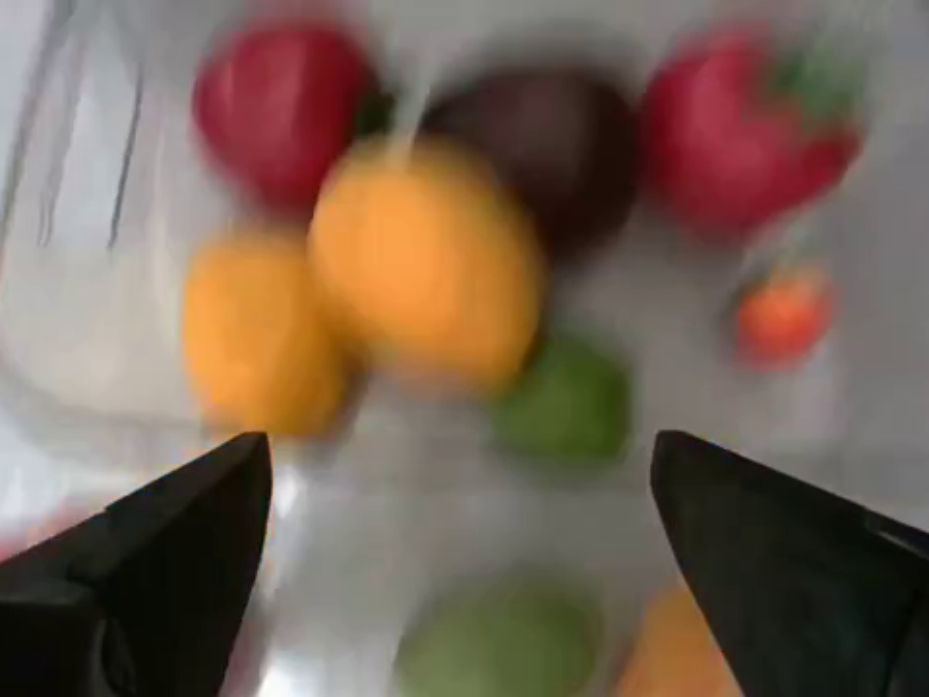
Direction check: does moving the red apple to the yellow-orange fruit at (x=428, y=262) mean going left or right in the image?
right

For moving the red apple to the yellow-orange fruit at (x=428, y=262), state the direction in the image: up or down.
down

